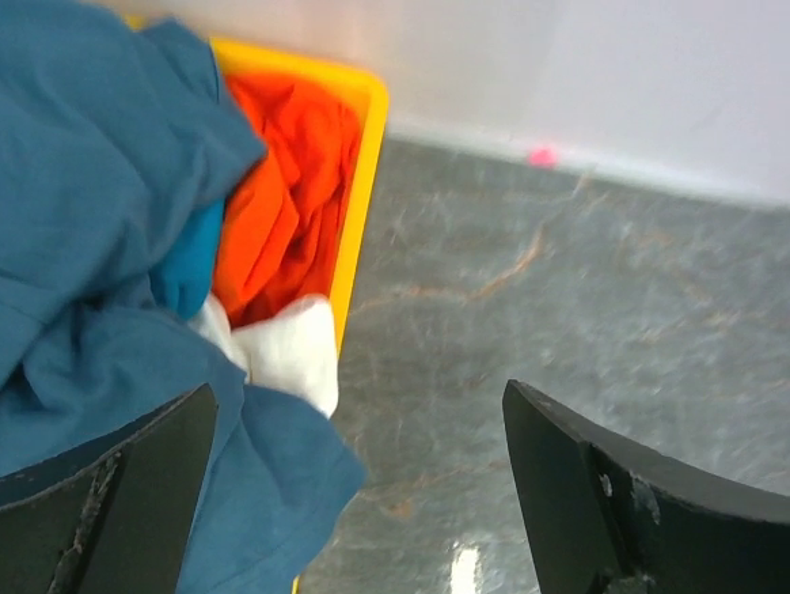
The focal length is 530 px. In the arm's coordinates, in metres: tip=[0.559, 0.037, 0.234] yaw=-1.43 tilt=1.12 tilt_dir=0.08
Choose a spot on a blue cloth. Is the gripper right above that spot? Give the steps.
Blue cloth: pixel (79, 135)
Spot straight below the gripper: (330, 425)
Error right in the image ≈ -0.119 m
Error up in the image ≈ 0.127 m
Image right, in the arm's axes = (cos(yaw), sin(yaw)) = (cos(-1.43), sin(-1.43)) = (0.140, -0.990)
Image up, in the arm's axes = (-sin(yaw), cos(yaw)) = (0.990, 0.140)
Move = error right × image right + error up × image up = -0.119 × (0.140, -0.990) + 0.127 × (0.990, 0.140) = (0.109, 0.136) m
Goal = tip + move = (0.559, 0.037) + (0.109, 0.136) = (0.668, 0.173) m
Distance to move = √(0.109² + 0.136²) = 0.174 m
Lined up (within 0.02 m)? 0.174 ≥ 0.02, so no
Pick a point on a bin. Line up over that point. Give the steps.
Bin: pixel (357, 87)
Spot straight below the gripper: (330, 425)
Error right in the image ≈ 0.015 m
Error up in the image ≈ 0.207 m
Image right, in the arm's axes = (cos(yaw), sin(yaw)) = (cos(-1.43), sin(-1.43)) = (0.140, -0.990)
Image up, in the arm's axes = (-sin(yaw), cos(yaw)) = (0.990, 0.140)
Move = error right × image right + error up × image up = 0.015 × (0.140, -0.990) + 0.207 × (0.990, 0.140) = (0.207, 0.014) m
Goal = tip + move = (0.559, 0.037) + (0.207, 0.014) = (0.766, 0.051) m
Distance to move = √(0.207² + 0.014²) = 0.207 m
Lined up to begin with (within 0.02 m)? 0.207 ≥ 0.02, so no
